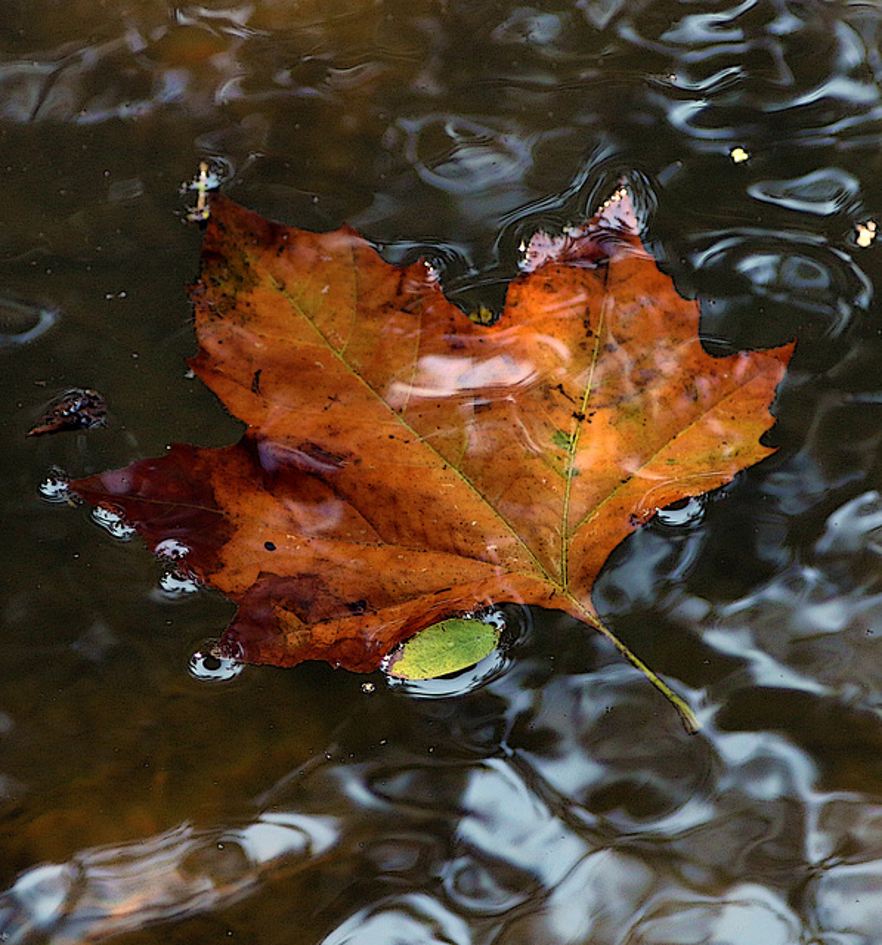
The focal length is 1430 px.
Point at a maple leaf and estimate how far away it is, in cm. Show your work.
Location: (432, 436)
Edge pixels: (83, 495), (786, 359)
Size in pixels = sqrt((786 - 83)^2 + (495 - 359)^2) = 716 px
Real size ≈ 15.3 cm
Distance = focal length * real size / size in pixels = 1430 * 15.3 / 716 = 30.6 cm
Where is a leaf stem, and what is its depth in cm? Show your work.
Location: (650, 677)
Edge pixels: (587, 612), (699, 730)
Size in pixels = sqrt((699 - 587)^2 + (730 - 612)^2) = 163 px
Real size ≈ 3.7 cm
Distance = focal length * real size / size in pixels = 1430 * 3.7 / 163 = 32.5 cm
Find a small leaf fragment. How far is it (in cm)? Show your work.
Location: (443, 648)
Edge pixels: (386, 669), (498, 629)
Size in pixels = sqrt((498 - 386)^2 + (669 - 629)^2) = 119 px
Real size ≈ 2.7 cm
Distance = focal length * real size / size in pixels = 1430 * 2.7 / 119 = 32.4 cm
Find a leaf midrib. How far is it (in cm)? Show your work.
Location: (399, 417)
Edge pixels: (254, 257), (556, 585)
Size in pixels = sqrt((556 - 254)^2 + (585 - 257)^2) = 446 px
Real size ≈ 9.5 cm
Distance = focal length * real size / size in pixels = 1430 * 9.5 / 446 = 30.5 cm
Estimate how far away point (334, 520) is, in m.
0.305
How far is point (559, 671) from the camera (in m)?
0.331
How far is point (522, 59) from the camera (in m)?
0.358
